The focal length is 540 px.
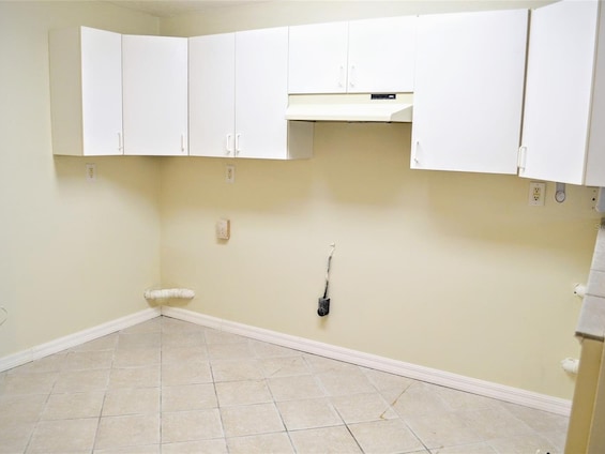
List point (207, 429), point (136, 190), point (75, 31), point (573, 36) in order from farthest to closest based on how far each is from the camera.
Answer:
point (136, 190)
point (75, 31)
point (207, 429)
point (573, 36)

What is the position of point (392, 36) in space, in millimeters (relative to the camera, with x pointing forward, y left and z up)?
(2861, -472, 999)

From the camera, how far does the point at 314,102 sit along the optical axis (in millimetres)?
3131

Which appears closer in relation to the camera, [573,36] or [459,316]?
[573,36]

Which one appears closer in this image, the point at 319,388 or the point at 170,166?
the point at 319,388

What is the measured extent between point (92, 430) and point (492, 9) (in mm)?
2982

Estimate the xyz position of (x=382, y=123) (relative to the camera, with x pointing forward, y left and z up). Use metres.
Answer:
(3.26, -0.48, 0.62)

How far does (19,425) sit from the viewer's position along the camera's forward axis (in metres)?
2.69

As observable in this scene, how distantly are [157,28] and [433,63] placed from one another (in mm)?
2282

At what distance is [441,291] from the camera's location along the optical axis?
3225 mm

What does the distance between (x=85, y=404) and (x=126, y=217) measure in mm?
1486

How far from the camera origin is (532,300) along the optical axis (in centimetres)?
297

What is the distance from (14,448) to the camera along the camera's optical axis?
2497 millimetres

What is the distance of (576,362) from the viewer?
2846mm

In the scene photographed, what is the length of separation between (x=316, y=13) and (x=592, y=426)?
2.85 metres

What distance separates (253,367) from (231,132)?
59.3 inches

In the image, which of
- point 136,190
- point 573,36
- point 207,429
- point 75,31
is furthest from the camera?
point 136,190

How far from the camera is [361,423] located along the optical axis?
9.32ft

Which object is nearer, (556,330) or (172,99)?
(556,330)

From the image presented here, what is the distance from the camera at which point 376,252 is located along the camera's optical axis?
11.1 feet

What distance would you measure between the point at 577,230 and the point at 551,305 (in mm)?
426

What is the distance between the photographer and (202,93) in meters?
3.51

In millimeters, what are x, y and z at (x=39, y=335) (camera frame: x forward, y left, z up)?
(3462, 1700, -701)
